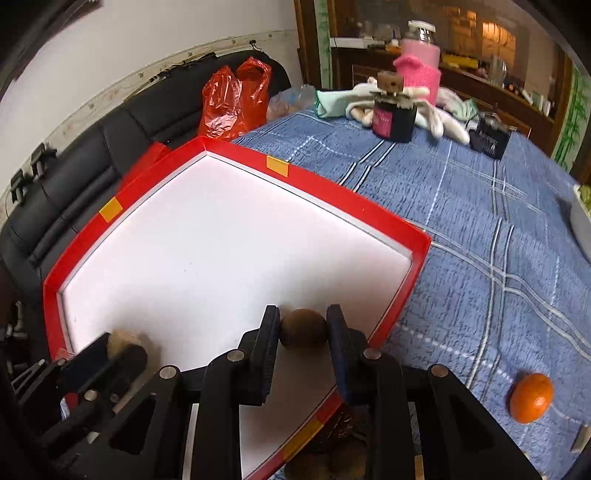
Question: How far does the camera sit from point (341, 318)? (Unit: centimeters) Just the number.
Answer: 10.7

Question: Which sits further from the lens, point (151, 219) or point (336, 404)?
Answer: point (151, 219)

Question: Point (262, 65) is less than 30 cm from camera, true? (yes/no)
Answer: No.

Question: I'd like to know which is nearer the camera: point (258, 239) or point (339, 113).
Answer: point (258, 239)

